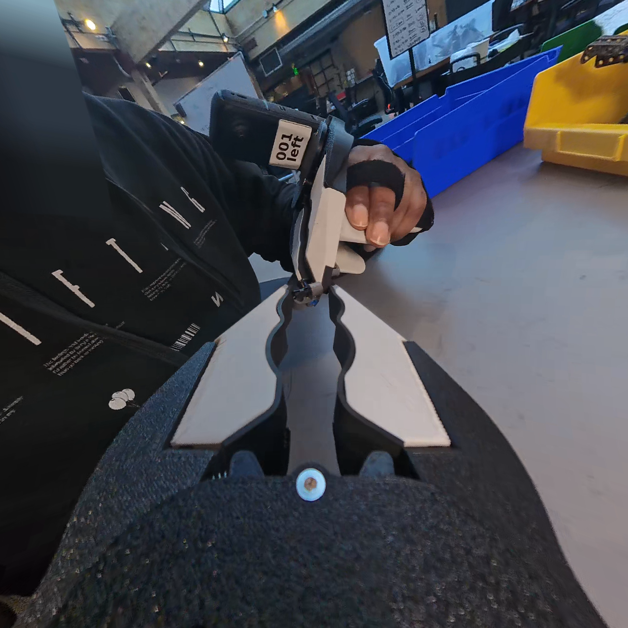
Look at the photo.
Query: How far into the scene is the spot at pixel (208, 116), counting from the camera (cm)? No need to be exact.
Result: ~258 centimetres.
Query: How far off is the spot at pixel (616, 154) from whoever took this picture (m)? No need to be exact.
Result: ~0.25 metres.
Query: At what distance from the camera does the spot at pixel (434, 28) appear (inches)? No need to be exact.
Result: ~151 inches.
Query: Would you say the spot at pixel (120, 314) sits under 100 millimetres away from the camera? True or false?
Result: False.
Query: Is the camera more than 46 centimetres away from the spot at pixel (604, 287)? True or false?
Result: False.
